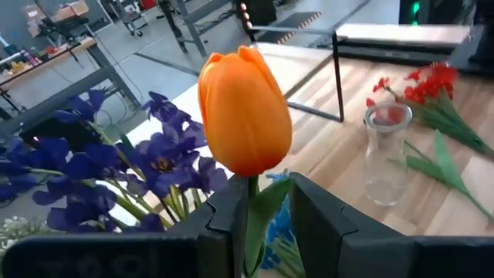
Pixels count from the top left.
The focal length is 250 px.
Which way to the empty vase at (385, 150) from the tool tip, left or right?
I'm going with right.
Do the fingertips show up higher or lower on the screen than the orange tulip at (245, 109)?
The fingertips are lower in the picture.
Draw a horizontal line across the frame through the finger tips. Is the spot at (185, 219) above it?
No.
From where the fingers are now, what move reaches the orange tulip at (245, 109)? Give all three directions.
Travel 0.4 in left, 1.5 in up and 0.7 in back.
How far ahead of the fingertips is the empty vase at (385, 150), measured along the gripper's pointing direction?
Around 7.0 in forward.
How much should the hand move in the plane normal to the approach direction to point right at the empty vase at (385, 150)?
Aligning the claw with the empty vase at (385, 150) in the end effector's frame takes 6.0 in right and 2.2 in down.
